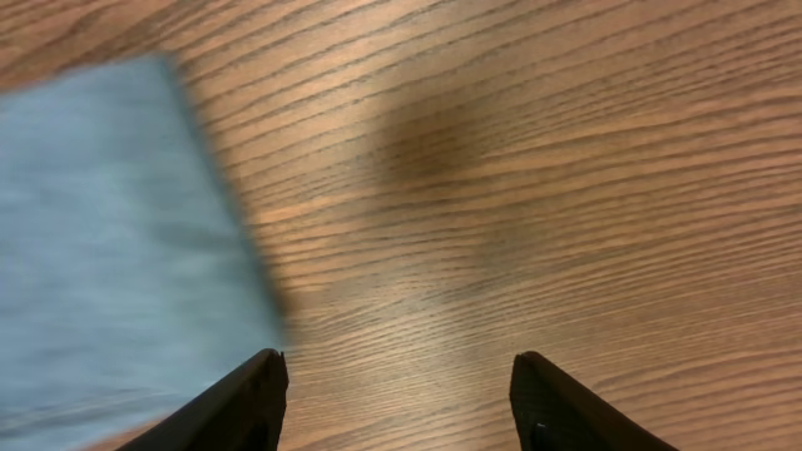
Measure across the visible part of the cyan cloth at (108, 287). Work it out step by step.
Real span ~ 22.4 cm
Edge pixels: (41, 85), (152, 418)
Span in the image = sqrt((152 - 41)**2 + (418 - 85)**2) = 351 px
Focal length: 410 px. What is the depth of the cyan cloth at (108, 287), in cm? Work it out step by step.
Distance = focal length * real span / span in the image = 410 * 22.4 / 351 = 26.2 cm
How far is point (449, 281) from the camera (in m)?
0.24
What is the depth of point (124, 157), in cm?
22.2
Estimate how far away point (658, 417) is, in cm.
27.4
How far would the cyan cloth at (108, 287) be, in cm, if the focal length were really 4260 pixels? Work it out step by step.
Distance = focal length * real span / span in the image = 4260 * 22.4 / 351 = 271.9 cm
